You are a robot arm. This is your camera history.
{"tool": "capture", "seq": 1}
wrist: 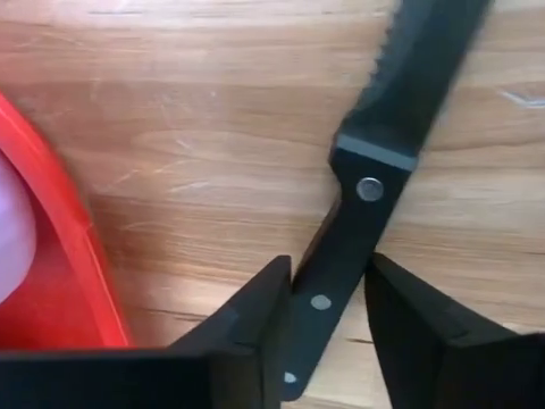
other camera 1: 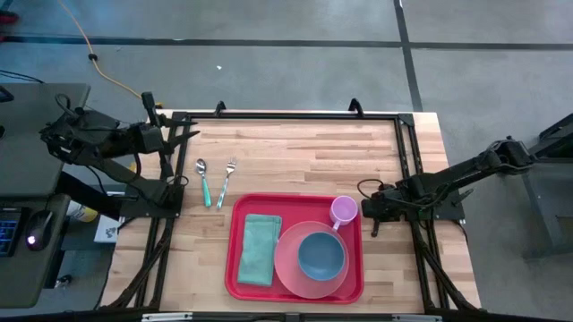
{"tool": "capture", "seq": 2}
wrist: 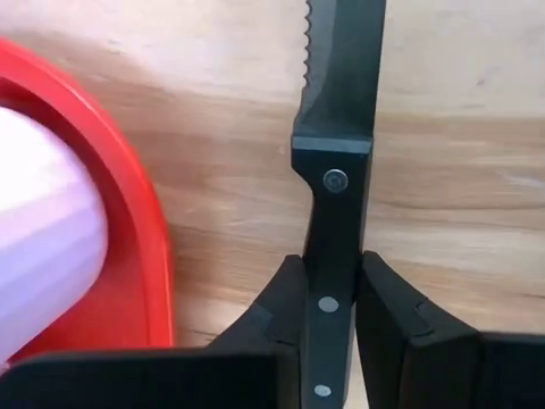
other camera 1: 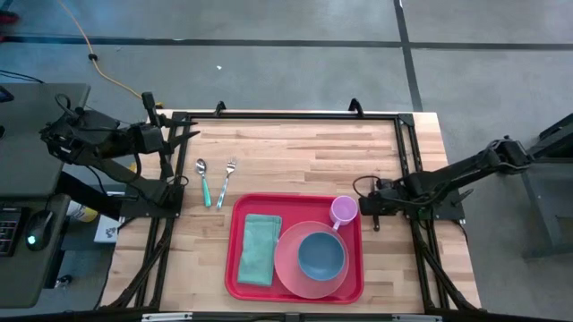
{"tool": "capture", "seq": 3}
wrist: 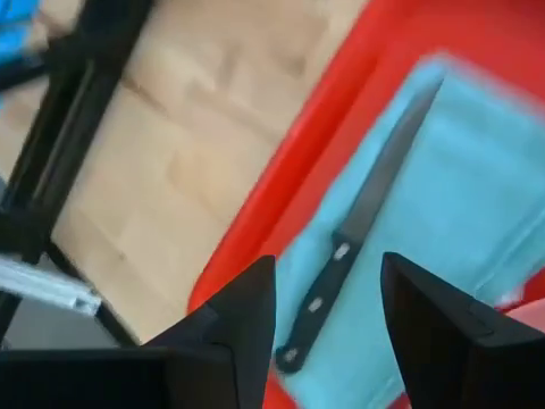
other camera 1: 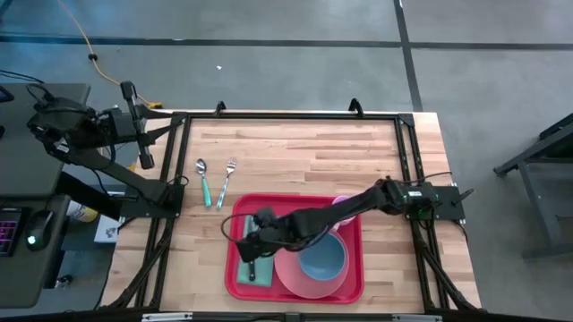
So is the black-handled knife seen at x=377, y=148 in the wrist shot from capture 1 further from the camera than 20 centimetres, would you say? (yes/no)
No.
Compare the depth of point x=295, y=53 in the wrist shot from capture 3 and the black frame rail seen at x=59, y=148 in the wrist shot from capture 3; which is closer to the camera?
Point x=295, y=53 in the wrist shot from capture 3.
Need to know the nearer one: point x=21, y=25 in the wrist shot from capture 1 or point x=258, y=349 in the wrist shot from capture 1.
Point x=258, y=349 in the wrist shot from capture 1 is closer.
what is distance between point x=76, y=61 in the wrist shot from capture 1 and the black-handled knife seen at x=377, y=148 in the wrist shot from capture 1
approx 7.9 centimetres
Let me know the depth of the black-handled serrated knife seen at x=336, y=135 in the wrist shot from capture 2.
Depth: 8.5 centimetres.
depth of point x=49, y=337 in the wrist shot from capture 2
Close to 17.7 centimetres.
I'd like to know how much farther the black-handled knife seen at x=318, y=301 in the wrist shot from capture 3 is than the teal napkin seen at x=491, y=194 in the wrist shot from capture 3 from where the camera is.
Approximately 4.5 centimetres.
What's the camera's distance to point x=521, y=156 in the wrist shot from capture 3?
19.0 centimetres, roughly.
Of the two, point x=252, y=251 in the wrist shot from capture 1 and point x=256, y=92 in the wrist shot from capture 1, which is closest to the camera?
I'd say point x=256, y=92 in the wrist shot from capture 1.
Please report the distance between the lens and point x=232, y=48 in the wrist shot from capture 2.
Its depth is about 11.9 centimetres.
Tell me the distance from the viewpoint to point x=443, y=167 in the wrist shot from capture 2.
It's 11.4 centimetres away.
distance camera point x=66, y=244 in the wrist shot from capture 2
Looks like 12.0 centimetres.
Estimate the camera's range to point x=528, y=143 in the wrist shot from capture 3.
Depth: 18.9 centimetres.
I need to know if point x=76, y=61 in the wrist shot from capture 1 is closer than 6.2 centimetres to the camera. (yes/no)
No.
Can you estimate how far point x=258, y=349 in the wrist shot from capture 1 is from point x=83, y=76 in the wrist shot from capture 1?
approx 8.3 centimetres
